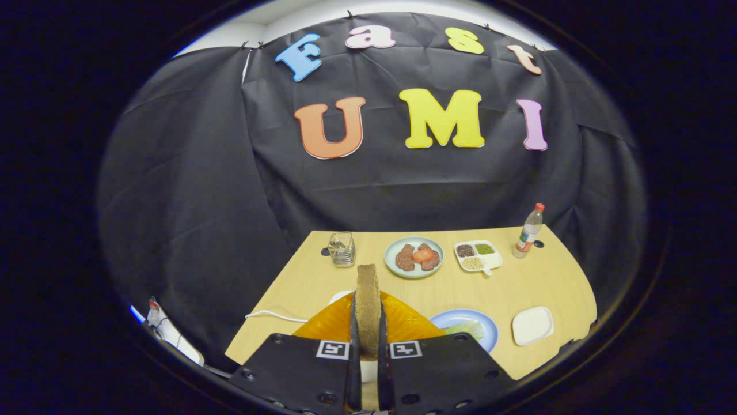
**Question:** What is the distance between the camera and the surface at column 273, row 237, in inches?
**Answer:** Roughly 34.8 inches

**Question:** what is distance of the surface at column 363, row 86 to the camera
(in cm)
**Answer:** Roughly 62.8 centimeters

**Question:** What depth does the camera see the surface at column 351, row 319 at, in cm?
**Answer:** Roughly 9.3 centimeters

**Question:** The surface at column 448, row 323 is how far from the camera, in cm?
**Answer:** Roughly 34.5 centimeters

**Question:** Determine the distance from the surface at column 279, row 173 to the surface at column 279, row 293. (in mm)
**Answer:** Roughly 615 millimeters

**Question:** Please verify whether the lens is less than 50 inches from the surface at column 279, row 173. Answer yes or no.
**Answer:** Yes

